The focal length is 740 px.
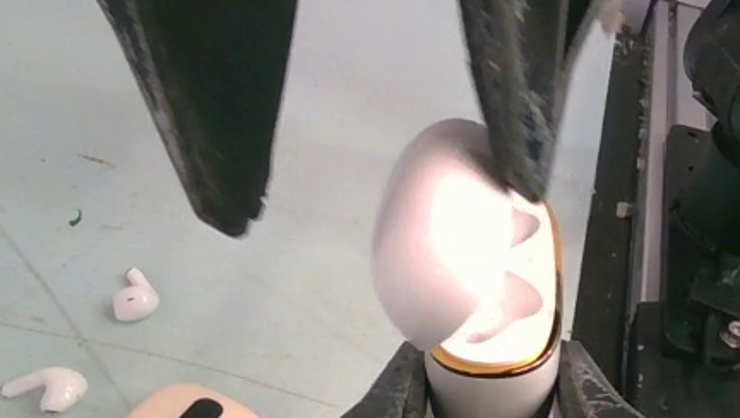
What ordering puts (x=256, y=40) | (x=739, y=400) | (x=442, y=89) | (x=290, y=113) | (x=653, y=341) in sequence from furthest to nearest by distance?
(x=442, y=89) → (x=290, y=113) → (x=653, y=341) → (x=739, y=400) → (x=256, y=40)

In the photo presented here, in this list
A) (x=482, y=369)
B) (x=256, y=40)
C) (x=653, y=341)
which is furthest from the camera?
(x=653, y=341)

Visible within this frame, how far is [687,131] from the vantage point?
1.508ft

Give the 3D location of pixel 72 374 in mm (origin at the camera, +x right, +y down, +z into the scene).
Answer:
(-115, 66, 312)

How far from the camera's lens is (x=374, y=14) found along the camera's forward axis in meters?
0.577

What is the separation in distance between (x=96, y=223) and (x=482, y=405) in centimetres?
32.2

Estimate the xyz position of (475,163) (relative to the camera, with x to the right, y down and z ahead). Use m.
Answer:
(0.017, -0.007, 0.118)

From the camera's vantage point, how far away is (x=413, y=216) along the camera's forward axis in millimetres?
112

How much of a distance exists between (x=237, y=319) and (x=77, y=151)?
0.496 ft

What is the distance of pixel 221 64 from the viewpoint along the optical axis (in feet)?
0.509

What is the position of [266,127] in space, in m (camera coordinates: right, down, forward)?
(-0.021, -0.017, 0.164)

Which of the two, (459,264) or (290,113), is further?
(290,113)

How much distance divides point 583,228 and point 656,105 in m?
0.154

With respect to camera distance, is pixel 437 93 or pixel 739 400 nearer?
pixel 739 400

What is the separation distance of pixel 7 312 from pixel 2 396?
4.5 centimetres

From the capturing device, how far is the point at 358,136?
461mm

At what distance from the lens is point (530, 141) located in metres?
0.113

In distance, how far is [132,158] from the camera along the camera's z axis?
0.434 meters

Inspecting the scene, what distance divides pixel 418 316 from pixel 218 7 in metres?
0.081

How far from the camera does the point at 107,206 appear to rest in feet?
1.328

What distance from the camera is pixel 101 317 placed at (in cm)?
35.0

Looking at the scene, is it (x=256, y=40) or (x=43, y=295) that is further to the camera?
(x=43, y=295)

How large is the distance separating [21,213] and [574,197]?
291 mm
